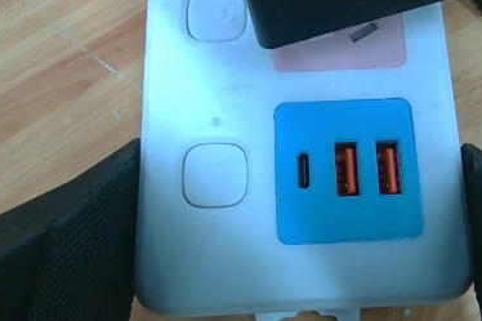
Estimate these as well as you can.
### To push the pink outlet aside, should the gripper travel along the right or left part of the frame?
right

### Would cropping away the left half of this picture keep the pink outlet in view?
yes

